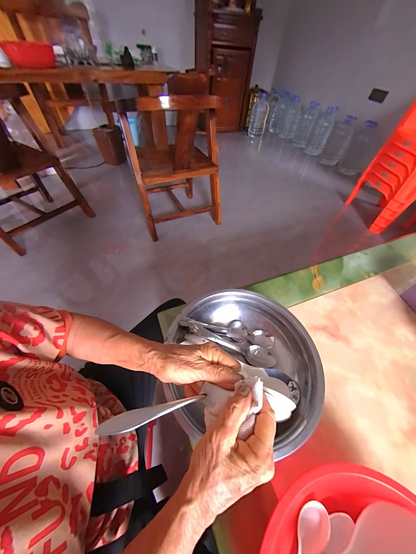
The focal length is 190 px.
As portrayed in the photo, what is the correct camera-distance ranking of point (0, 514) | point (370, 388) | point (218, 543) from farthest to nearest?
point (370, 388) → point (218, 543) → point (0, 514)

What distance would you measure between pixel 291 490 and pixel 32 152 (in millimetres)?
1838

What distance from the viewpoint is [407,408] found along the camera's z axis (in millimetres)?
345

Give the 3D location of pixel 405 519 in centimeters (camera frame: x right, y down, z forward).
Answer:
(23.0, 28.2, 22.2)

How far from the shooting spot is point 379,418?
334 millimetres

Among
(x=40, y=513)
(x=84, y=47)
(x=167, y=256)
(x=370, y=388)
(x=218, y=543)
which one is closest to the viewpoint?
(x=40, y=513)

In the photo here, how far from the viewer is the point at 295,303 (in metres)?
0.475

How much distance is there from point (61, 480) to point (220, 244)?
4.009 ft

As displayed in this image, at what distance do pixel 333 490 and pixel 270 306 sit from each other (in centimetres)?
26.9

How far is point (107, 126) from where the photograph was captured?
1927 mm

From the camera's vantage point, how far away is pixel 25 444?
186mm

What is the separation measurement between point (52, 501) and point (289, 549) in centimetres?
27.8

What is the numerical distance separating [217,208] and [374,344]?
1.185 m

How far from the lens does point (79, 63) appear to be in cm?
152.8

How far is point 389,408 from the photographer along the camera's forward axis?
0.343 m

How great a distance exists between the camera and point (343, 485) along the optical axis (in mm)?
261

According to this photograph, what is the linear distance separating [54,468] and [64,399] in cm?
6.7

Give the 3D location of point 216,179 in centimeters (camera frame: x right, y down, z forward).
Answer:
(5.7, -62.8, 122.5)

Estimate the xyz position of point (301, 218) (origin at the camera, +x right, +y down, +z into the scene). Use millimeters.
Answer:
(785, -491, 1594)

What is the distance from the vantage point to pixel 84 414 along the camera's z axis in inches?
10.16

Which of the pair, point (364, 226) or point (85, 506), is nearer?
point (85, 506)

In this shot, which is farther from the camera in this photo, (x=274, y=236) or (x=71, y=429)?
(x=274, y=236)

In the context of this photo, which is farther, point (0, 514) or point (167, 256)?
point (167, 256)
